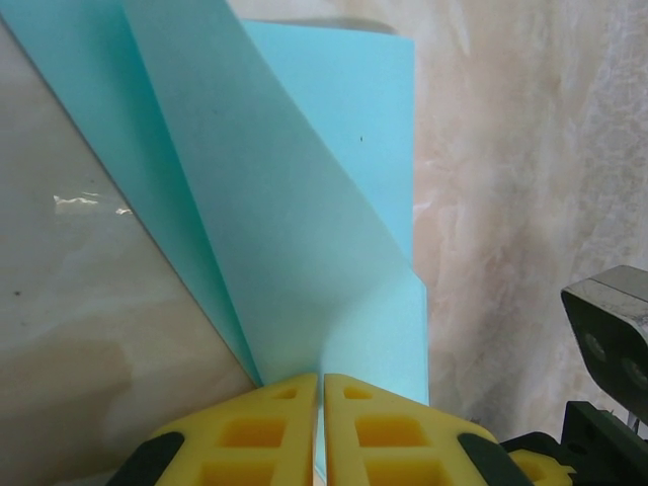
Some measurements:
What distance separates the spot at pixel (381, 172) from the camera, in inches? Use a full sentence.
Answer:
The spot at pixel (381, 172) is at a depth of 3.9 inches.
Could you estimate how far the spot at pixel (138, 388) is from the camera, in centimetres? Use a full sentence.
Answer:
Along the camera's viewing axis, the spot at pixel (138, 388) is 6.8 centimetres out.
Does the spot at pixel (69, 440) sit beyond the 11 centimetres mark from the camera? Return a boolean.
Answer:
false
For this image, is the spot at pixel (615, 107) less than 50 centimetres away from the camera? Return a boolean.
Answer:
true
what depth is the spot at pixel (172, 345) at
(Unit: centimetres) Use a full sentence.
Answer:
The camera is separated from the spot at pixel (172, 345) by 7.1 centimetres.
